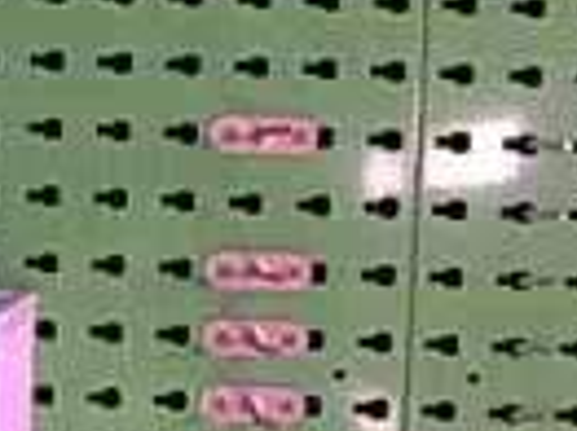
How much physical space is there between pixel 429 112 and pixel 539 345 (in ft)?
0.627

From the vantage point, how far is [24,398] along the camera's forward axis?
649mm

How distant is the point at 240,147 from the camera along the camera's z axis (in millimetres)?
705

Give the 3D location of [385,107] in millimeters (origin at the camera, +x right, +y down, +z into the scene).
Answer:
(67, -78, 721)

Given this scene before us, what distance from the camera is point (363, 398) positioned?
720 millimetres

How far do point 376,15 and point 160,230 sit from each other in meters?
0.222

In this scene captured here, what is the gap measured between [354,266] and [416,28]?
179mm

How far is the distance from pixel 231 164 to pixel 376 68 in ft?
0.426

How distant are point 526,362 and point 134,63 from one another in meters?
0.365

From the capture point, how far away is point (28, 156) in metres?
0.686

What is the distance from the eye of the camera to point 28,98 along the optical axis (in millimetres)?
685

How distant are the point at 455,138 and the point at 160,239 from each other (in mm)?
233

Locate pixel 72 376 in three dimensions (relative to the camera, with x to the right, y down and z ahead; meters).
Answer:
(-0.162, 0.120, 0.692)

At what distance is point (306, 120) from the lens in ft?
2.336

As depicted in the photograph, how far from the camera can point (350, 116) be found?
0.717 metres

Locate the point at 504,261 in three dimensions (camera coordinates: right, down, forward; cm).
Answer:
(15.5, 3.5, 73.4)

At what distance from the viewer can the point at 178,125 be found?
0.703 m

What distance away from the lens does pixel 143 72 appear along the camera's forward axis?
0.697 metres
